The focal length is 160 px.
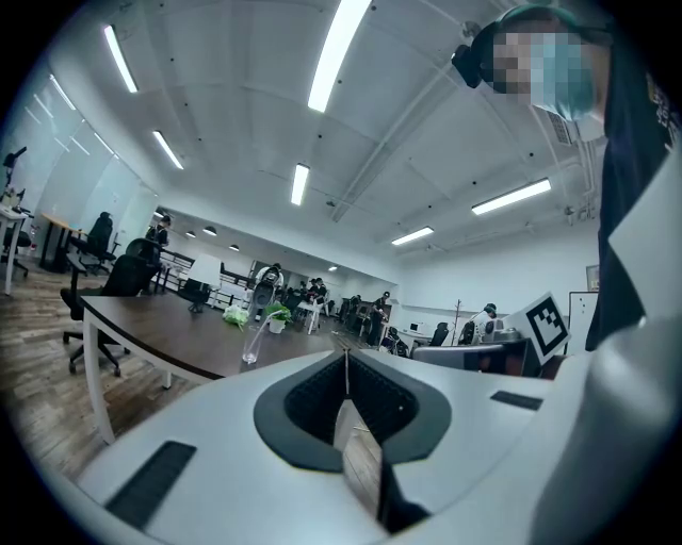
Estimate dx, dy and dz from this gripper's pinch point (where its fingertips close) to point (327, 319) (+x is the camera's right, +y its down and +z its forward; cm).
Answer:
(-57.5, 171.2, 554.3)

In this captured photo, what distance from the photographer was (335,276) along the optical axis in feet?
19.615

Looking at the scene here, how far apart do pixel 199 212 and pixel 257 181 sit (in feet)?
6.062

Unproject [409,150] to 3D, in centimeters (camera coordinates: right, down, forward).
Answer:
(104.6, -191.0, 209.0)

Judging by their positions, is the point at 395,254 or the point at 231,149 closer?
the point at 231,149

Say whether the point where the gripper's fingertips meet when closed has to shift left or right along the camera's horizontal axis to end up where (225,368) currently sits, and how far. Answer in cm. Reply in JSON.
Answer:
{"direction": "left", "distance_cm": 38.8}

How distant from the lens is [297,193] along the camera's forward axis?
2832mm

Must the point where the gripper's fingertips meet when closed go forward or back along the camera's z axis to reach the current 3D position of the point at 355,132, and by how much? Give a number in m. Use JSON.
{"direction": "forward", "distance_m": 2.015}

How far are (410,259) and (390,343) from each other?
10.406 feet

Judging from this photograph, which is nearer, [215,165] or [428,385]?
[428,385]

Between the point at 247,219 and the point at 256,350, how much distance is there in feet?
14.424

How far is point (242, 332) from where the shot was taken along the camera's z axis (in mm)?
794

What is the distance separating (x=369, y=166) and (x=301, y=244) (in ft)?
8.664

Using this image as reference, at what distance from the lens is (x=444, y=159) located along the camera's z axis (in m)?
1.987

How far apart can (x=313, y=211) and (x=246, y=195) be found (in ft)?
6.525

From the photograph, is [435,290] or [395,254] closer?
[435,290]

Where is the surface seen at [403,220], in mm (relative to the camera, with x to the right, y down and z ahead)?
(1515, -1275, 3841)

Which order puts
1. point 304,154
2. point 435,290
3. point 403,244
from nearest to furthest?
point 304,154 → point 435,290 → point 403,244

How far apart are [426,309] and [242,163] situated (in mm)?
6183

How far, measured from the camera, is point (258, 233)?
13.081 ft

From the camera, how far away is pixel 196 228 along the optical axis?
4.495m

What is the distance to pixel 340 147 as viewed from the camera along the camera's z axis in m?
2.480

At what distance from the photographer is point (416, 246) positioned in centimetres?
453.1

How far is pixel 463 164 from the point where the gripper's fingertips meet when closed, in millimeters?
3133

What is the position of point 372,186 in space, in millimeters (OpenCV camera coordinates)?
(604, -1764, 3110)

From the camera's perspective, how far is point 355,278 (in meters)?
5.900

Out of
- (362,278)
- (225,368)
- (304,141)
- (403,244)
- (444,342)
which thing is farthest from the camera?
(362,278)
